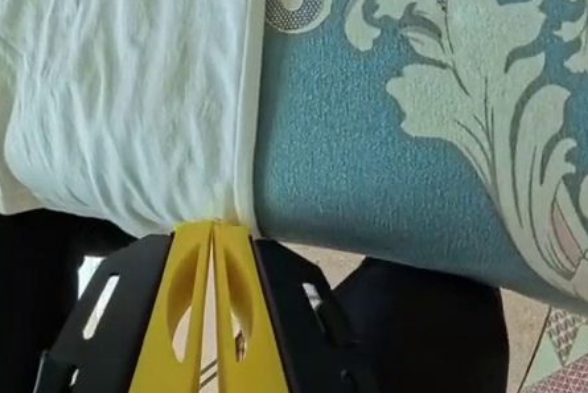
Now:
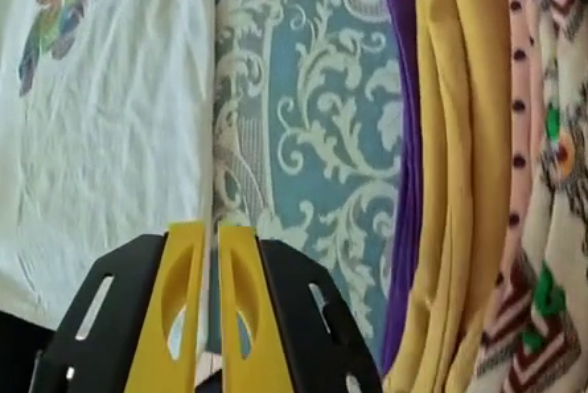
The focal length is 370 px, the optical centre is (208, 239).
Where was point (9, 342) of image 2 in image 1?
[8, 273]
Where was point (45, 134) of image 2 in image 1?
out of view
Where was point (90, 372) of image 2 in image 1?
on the gripper
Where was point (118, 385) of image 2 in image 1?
on the gripper
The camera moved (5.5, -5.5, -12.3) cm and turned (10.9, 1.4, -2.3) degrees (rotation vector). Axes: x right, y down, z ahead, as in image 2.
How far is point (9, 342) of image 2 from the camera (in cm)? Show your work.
Match in image 1: (8, 273)
Lens distortion: too large to triangulate
Depth ≈ 45.7 cm
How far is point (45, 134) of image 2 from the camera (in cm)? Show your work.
Match in image 1: out of view, so can't triangulate
Depth ≈ 39.9 cm
